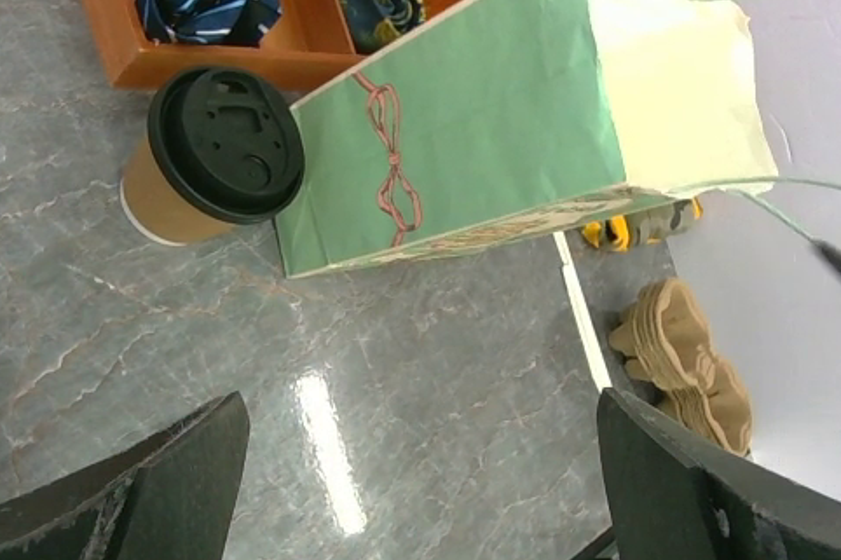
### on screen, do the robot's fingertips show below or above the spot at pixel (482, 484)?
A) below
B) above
B

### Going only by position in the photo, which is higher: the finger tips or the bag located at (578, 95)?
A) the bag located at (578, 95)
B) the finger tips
A

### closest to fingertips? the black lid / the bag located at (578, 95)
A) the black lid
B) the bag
B

